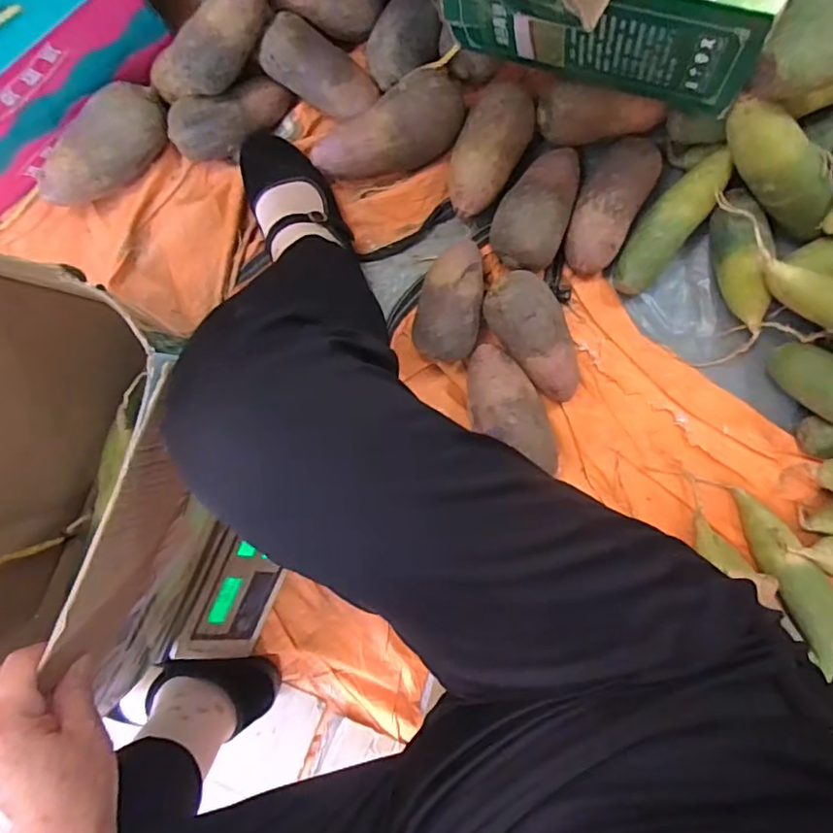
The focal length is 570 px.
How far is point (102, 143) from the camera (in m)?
0.589
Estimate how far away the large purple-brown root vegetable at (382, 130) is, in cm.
61.0
